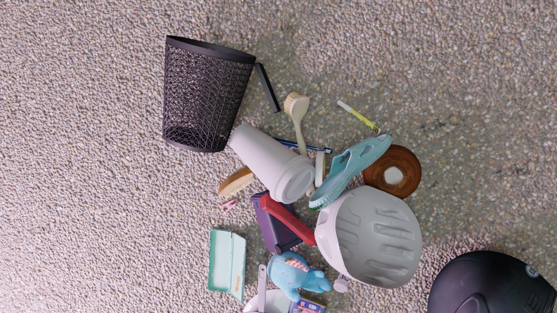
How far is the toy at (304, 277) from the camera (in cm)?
105.2
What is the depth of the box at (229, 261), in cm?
112.4
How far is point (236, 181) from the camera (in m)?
1.07
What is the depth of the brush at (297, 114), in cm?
102.4
